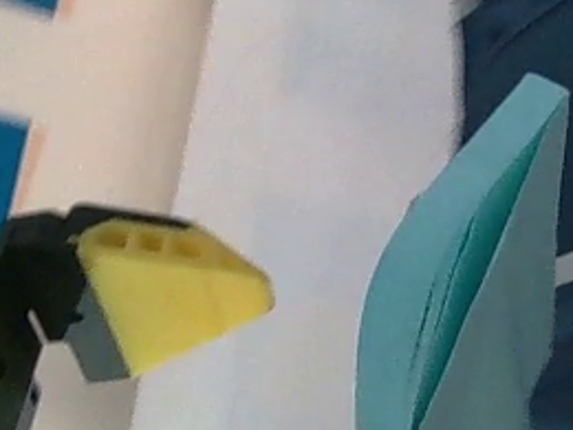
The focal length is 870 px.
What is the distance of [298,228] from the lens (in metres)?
0.62

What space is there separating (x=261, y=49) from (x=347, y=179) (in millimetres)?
220

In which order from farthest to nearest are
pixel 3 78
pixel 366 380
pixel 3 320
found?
pixel 3 78
pixel 3 320
pixel 366 380

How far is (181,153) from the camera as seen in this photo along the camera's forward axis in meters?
0.92

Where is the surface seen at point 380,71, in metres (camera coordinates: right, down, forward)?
(0.062, -0.095, 0.568)

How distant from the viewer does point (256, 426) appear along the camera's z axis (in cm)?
60.7

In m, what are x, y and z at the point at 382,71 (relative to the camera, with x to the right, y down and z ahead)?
(0.064, -0.094, 0.565)

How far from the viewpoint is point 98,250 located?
0.931 ft

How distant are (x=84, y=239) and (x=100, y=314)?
0.089ft

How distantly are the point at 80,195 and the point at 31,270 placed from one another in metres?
0.59

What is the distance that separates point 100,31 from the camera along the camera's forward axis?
0.89 meters

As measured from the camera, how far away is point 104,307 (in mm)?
295

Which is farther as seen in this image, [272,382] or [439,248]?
[272,382]

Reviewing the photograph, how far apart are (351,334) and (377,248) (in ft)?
0.18

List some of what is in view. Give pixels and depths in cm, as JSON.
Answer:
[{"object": "thin light-blue booklet", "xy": [472, 309], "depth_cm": 10.8}]

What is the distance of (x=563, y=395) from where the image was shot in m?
0.24

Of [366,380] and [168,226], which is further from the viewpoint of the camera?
[168,226]

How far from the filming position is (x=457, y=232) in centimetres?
10.0
